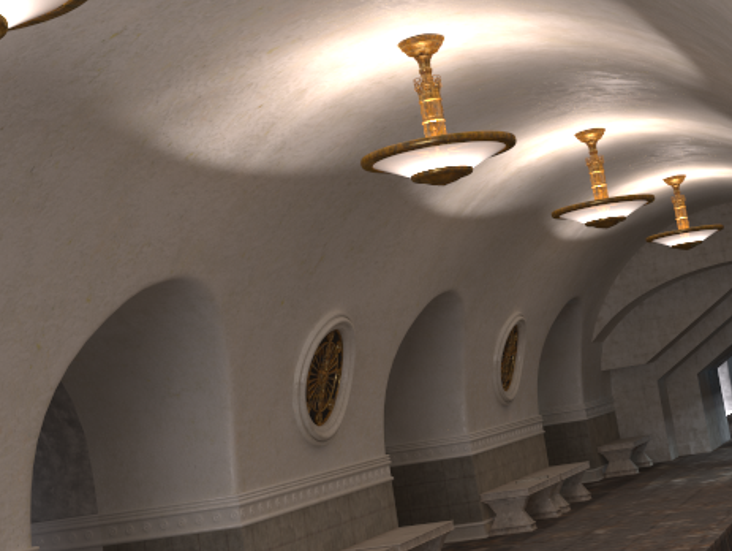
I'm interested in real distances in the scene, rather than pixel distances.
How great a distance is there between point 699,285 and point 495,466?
718cm

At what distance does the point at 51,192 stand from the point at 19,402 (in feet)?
4.68

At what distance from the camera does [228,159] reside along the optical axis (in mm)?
9516

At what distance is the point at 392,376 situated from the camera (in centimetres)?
1724

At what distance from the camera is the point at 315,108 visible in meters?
9.67

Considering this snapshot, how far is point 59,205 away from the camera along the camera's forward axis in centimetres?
832

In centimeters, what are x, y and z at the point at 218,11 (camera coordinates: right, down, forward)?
(-79, -142, 751)

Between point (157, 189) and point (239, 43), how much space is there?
144cm

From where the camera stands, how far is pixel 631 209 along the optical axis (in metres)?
13.2

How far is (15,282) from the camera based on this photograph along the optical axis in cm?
836

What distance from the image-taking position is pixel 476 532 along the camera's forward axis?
1691 cm

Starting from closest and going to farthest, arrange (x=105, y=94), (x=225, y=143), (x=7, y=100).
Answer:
1. (x=7, y=100)
2. (x=105, y=94)
3. (x=225, y=143)

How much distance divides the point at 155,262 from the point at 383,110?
2052 millimetres

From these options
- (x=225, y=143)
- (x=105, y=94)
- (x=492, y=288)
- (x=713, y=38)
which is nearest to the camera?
(x=713, y=38)

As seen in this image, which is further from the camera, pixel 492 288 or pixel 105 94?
pixel 492 288

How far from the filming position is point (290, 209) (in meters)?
10.9

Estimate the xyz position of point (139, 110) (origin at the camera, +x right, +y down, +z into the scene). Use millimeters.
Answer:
(-1311, -962, 8176)

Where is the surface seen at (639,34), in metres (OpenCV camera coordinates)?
(1.61, -1.42, 8.10)

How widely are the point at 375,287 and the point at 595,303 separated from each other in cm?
965

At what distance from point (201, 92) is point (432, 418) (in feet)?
30.6

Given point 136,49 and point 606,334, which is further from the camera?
point 606,334

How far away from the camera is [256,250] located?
10.9 meters

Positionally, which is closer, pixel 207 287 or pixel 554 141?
pixel 207 287
